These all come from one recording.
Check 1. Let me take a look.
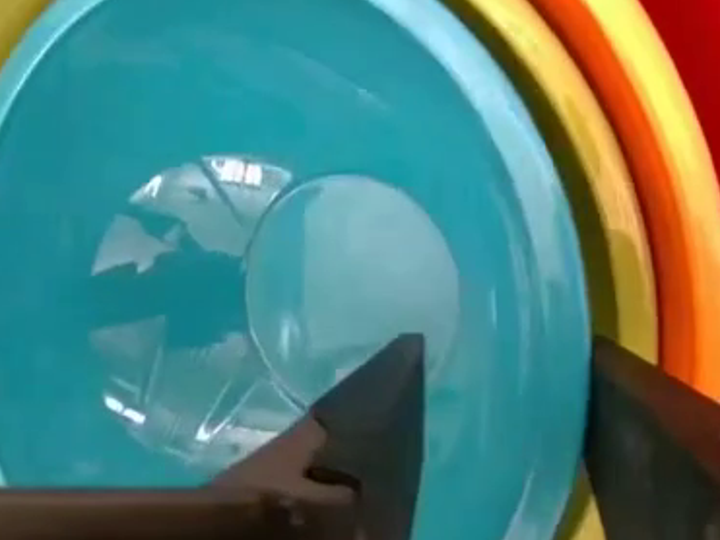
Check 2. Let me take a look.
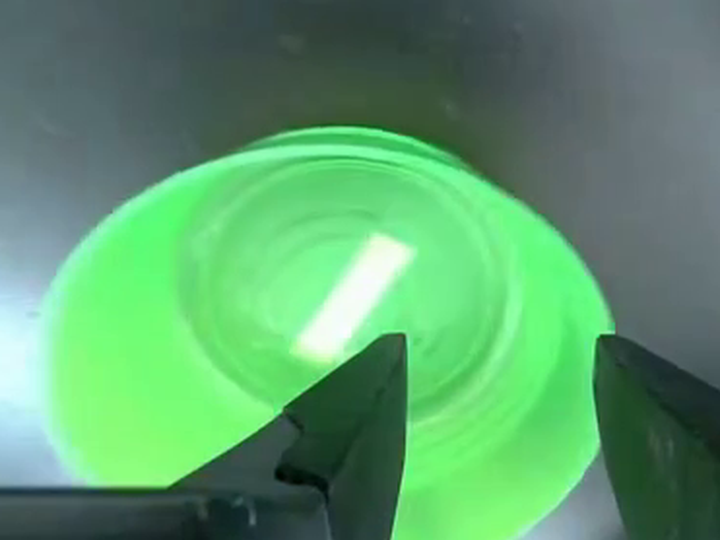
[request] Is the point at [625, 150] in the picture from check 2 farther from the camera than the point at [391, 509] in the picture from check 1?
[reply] yep
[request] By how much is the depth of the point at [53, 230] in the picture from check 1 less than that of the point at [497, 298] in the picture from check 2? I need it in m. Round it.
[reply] 0.03 m
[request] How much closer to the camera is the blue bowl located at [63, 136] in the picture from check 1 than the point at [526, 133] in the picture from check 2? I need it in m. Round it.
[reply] 0.03 m
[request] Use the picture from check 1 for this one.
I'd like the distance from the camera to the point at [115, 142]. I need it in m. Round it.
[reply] approx. 0.14 m
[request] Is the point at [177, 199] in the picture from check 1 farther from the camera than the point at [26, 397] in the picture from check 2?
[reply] nope
